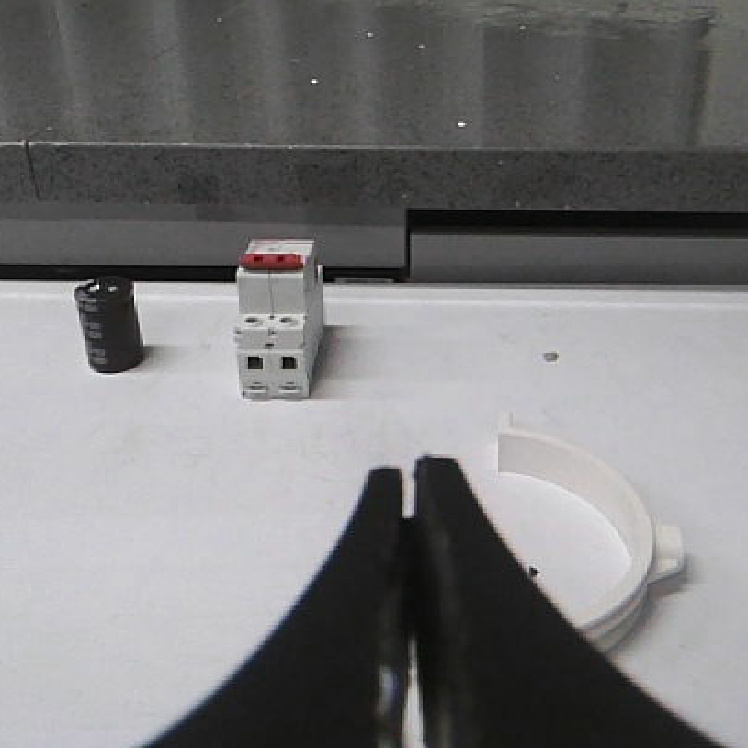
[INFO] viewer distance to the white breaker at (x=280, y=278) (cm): 46.2
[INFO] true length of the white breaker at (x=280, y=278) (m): 0.084
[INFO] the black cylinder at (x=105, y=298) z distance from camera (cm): 47.9
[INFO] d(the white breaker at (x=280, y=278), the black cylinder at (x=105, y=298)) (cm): 9.6
